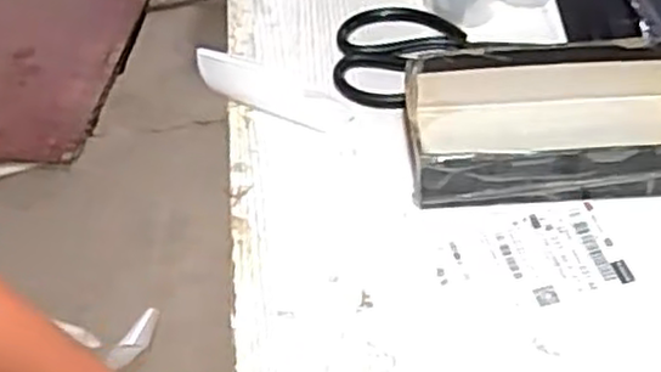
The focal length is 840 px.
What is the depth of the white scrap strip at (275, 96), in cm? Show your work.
Endpoints: (196, 66), (354, 120)
Actual size ≈ 12.9 cm
Apparent size = √((354 - 196)² + (120 - 66)²) = 167 px
Distance = focal length · actual size / apparent size = 840 · 12.9 / 167 = 64.9 cm
